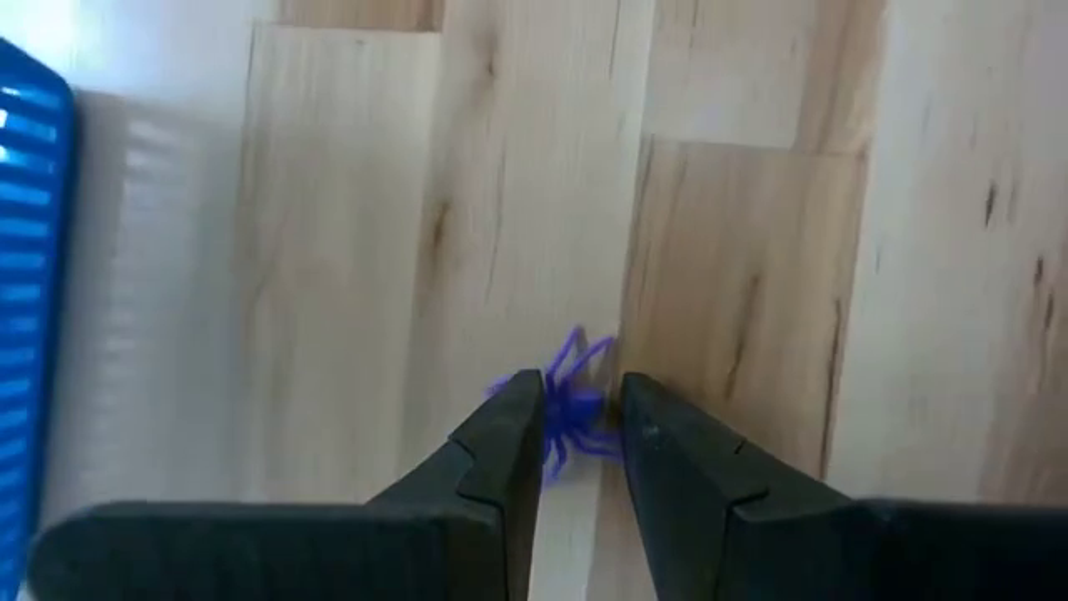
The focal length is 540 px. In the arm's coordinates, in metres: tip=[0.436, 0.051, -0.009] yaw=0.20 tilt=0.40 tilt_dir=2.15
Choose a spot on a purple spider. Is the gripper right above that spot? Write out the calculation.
Purple spider: pixel (573, 403)
Going straight down, the gripper lands at: (587, 399)
Error right in the image ~ -0.003 m
Error up in the image ~ 0.000 m
Image right, in the arm's axes = (cos(yaw), sin(yaw)) = (cos(0.20), sin(0.20)) = (0.980, 0.199)
Image up, in the arm's axes = (-sin(yaw), cos(yaw)) = (-0.199, 0.980)
Move = error right * image right + error up * image up = -0.003 * (0.980, 0.199) + 0.000 * (-0.199, 0.980) = (-0.003, -0.001) m
Goal = tip + move = (0.436, 0.051) + (-0.003, -0.001) = (0.433, 0.050) m
Distance to move = sqrt((-0.003)**2 + (-0.001)**2) = 0.003 m
Lined up (within 0.02 m)? 0.003 < 0.02, so yes
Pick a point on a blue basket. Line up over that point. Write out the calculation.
Blue basket: pixel (35, 92)
Going straight down, the gripper lands at: (587, 399)
Error right in the image ~ -0.113 m
Error up in the image ~ 0.065 m
Image right, in the arm's axes = (cos(yaw), sin(yaw)) = (cos(0.20), sin(0.20)) = (0.980, 0.199)
Image up, in the arm's axes = (-sin(yaw), cos(yaw)) = (-0.199, 0.980)
Move = error right * image right + error up * image up = -0.113 * (0.980, 0.199) + 0.065 * (-0.199, 0.980) = (-0.124, 0.041) m
Goal = tip + move = (0.436, 0.051) + (-0.124, 0.041) = (0.312, 0.092) m
Distance to move = sqrt((-0.124)**2 + 0.041**2) = 0.131 m
Lined up already (within 0.02 m)? 0.131 >= 0.02, so no
